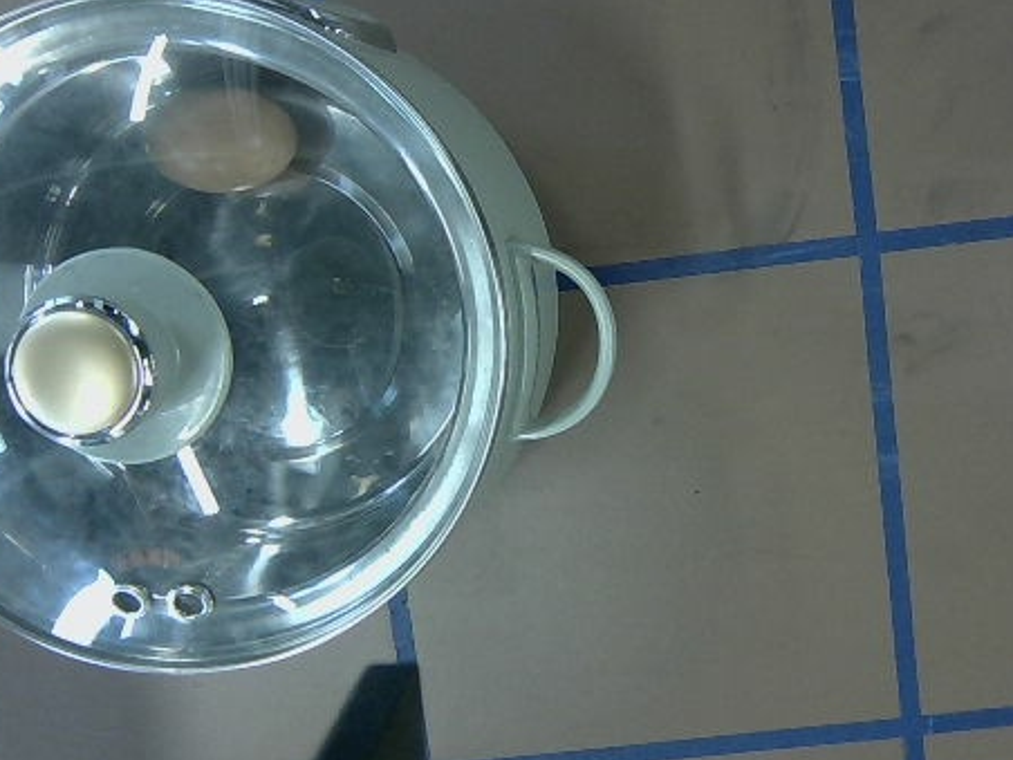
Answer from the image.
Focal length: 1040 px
What would you say the width of the round beige knob at pixel <77, 368> is (meters)?
=> 0.042 meters
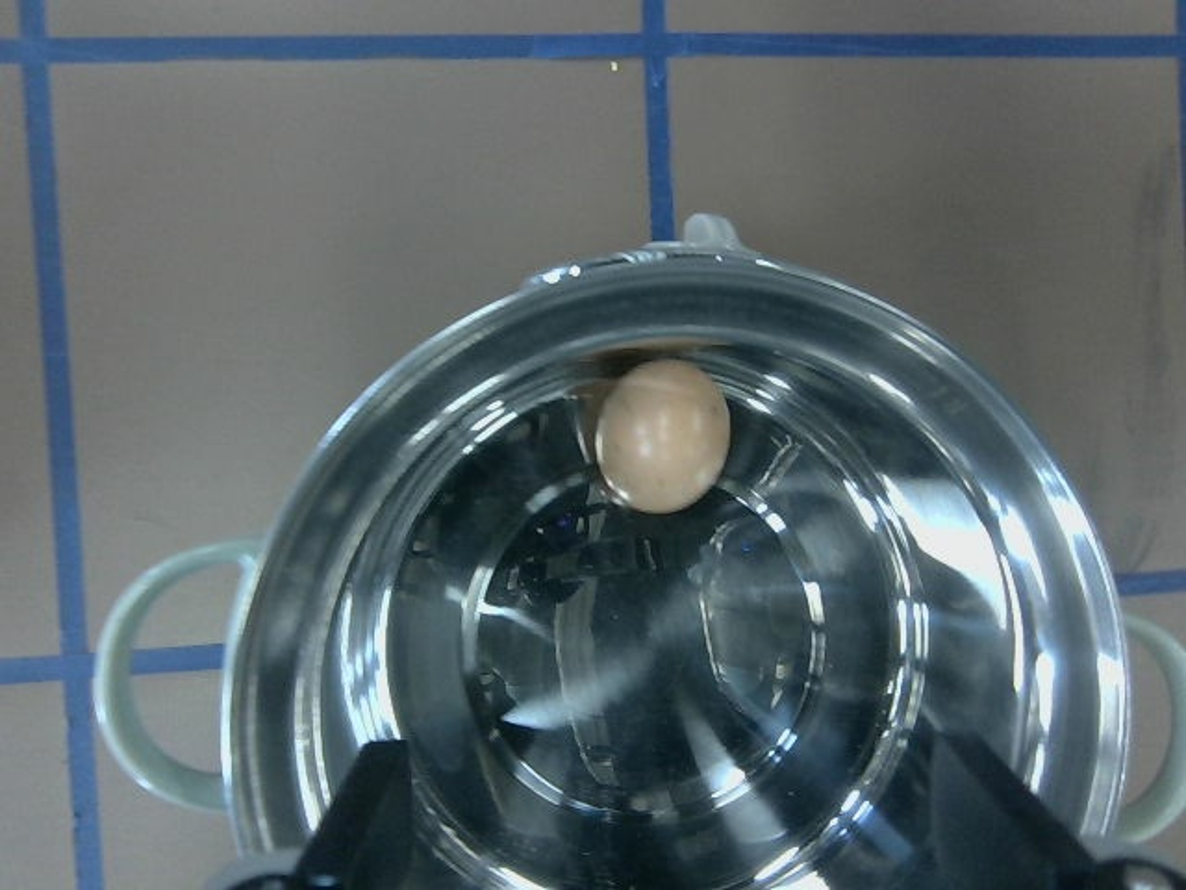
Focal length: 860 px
What would you say the width of the small tan-brown oval egg is (meters)?
=> 0.046 meters
